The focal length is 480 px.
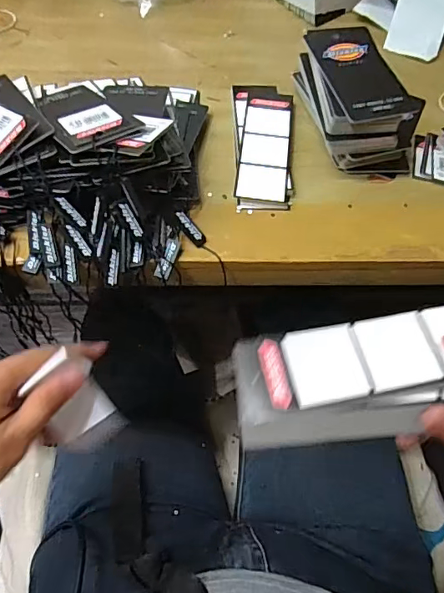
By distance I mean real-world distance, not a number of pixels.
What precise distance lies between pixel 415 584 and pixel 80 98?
479 mm

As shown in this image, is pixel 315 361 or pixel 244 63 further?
pixel 244 63

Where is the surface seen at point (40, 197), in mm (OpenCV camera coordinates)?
(-113, -61, 302)

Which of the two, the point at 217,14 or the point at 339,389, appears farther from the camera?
the point at 217,14

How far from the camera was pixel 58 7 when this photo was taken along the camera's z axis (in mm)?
475

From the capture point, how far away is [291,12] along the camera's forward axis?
0.485 m

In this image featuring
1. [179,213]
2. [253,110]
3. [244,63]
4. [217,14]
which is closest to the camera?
[179,213]

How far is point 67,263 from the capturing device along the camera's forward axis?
1.014 ft

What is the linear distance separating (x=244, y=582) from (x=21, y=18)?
520 mm

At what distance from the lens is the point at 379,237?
337 mm

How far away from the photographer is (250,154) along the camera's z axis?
0.362m

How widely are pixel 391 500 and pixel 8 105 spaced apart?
44.8 centimetres

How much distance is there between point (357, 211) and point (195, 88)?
0.180 meters

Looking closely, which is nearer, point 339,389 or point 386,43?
point 339,389

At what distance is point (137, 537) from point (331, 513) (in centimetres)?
17.0

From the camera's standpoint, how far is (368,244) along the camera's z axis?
0.333 m

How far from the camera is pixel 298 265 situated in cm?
32.5

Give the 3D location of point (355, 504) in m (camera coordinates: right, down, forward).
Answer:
(0.120, 0.186, 0.423)

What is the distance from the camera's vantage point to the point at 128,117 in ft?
1.006

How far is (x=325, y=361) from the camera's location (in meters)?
0.215

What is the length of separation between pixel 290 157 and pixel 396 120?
78 mm

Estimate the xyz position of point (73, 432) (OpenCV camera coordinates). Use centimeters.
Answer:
(-8.8, 8.1, 28.4)

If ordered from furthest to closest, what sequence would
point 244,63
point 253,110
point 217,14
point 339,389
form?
point 217,14, point 244,63, point 253,110, point 339,389
